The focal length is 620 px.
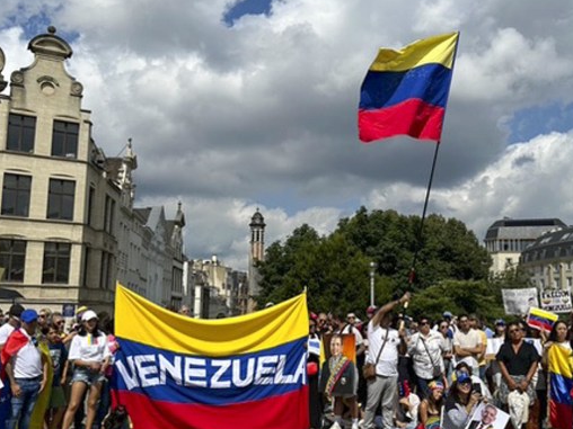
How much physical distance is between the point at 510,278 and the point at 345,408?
167 feet

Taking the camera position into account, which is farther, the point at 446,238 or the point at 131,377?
the point at 446,238

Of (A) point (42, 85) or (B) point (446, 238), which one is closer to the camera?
(A) point (42, 85)

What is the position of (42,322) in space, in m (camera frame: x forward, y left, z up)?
(10.66, 4.20, -1.87)

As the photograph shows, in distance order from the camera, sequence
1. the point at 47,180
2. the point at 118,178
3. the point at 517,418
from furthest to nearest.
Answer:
the point at 118,178
the point at 47,180
the point at 517,418

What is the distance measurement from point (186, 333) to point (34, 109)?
91.1ft

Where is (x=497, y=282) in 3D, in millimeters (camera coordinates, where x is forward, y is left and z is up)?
(54698, -19014, -6091)

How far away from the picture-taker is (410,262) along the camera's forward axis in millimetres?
47714

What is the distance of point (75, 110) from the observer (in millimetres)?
35210

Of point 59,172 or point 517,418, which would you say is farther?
point 59,172

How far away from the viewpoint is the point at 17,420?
835cm

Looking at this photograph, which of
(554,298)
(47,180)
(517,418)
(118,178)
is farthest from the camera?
(118,178)

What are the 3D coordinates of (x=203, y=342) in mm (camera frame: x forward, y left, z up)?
(10125, 1365, -2124)

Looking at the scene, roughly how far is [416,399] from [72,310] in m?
24.0

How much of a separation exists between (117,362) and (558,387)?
263 inches

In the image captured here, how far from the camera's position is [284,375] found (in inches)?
412

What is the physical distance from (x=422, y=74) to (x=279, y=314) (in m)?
4.88

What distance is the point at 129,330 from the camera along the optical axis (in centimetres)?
976

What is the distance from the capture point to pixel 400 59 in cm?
1109

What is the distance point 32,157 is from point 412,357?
28.2m

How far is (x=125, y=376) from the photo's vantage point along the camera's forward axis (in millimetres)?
9536

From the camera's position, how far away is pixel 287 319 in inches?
423

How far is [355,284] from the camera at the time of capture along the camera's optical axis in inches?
1719
